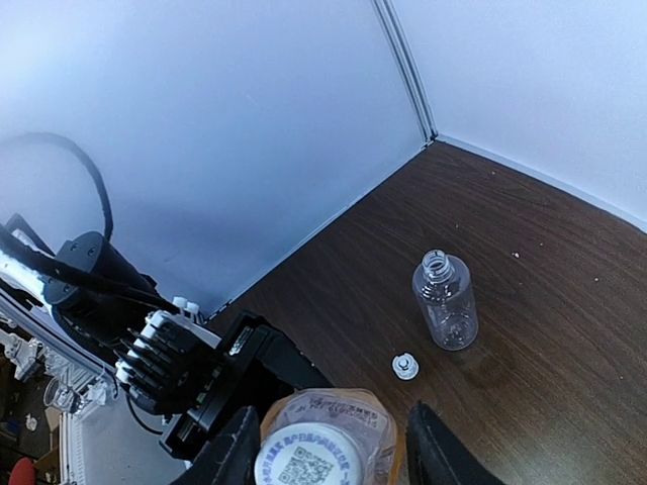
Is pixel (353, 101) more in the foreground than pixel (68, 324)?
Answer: no
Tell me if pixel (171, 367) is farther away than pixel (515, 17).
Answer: no
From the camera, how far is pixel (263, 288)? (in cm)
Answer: The z-distance from the camera to pixel (263, 288) is 69.3 cm.
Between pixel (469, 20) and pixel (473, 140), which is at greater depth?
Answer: Depth comparison of pixel (469, 20) and pixel (473, 140): the farther is pixel (473, 140).
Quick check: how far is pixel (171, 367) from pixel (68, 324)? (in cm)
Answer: From pixel (171, 367) to pixel (68, 324) it is 9.7 cm.
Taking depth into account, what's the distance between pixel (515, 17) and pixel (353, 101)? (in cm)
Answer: A straight line from pixel (515, 17) to pixel (353, 101) would be 38.4 cm long.
